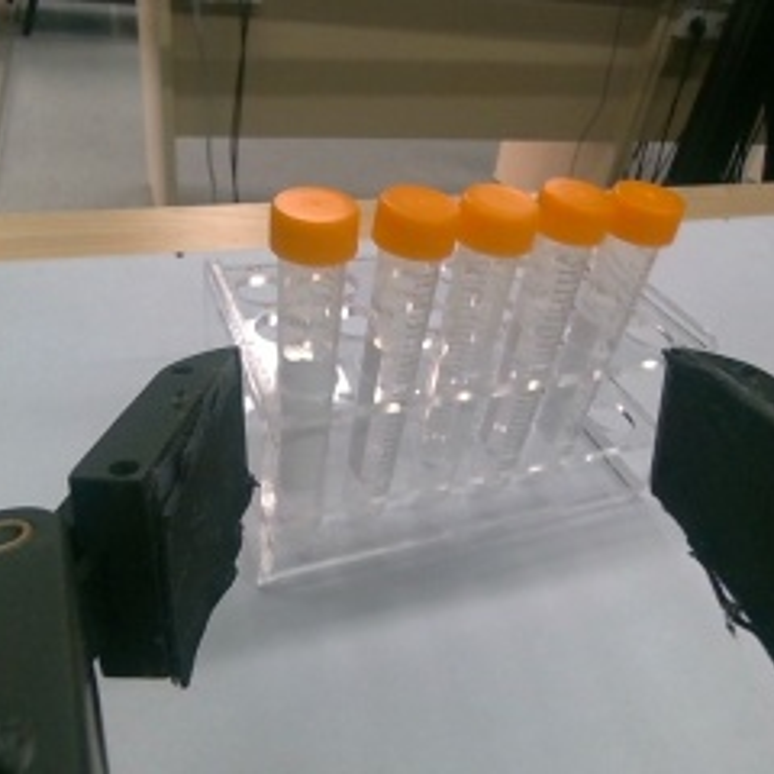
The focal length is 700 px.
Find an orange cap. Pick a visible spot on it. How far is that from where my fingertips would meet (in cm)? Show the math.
Where the fingertips would meet: pixel (441, 399), depth: about 11.2 cm
Orange cap: pixel (317, 217), depth: about 15.8 cm
Ahead = object depth - fingertip depth = 15.8 - 11.2 = 4.6 cm
Right of the fingertips: about -2.4 cm
Down from the fingertips: about -4.0 cm
Distance = sqrt(ahead^2 + right^2 + down^2) = sqrt(4.6^2 + (-2.4)^2 + (-4.0)^2) = 6.6 cm
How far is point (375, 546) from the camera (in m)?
0.238
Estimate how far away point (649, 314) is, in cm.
24.4
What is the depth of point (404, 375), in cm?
19.5
